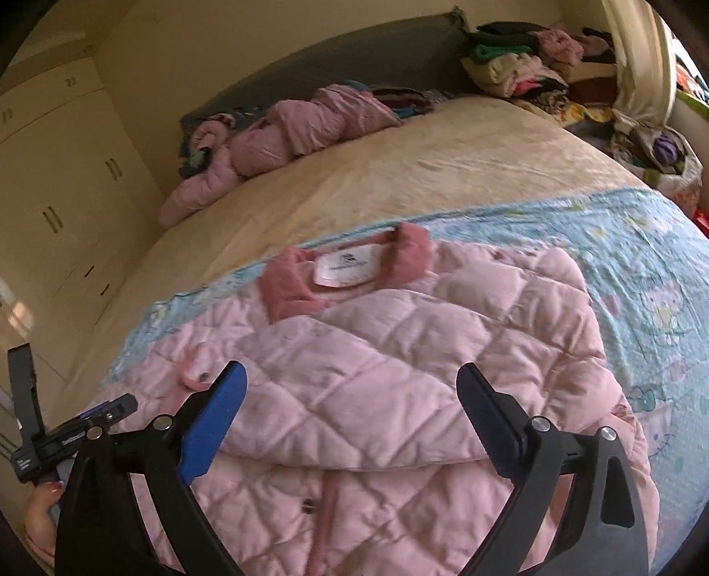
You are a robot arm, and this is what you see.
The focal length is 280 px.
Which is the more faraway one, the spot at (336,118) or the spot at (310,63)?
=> spot at (310,63)
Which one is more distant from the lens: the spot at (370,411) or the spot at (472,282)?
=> spot at (472,282)
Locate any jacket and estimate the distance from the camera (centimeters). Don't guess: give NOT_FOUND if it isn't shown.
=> (399,355), 22 centimeters
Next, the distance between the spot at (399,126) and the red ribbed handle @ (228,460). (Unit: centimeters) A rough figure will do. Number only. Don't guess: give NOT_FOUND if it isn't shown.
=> NOT_FOUND
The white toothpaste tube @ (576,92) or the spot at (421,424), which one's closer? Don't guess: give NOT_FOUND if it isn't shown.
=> NOT_FOUND
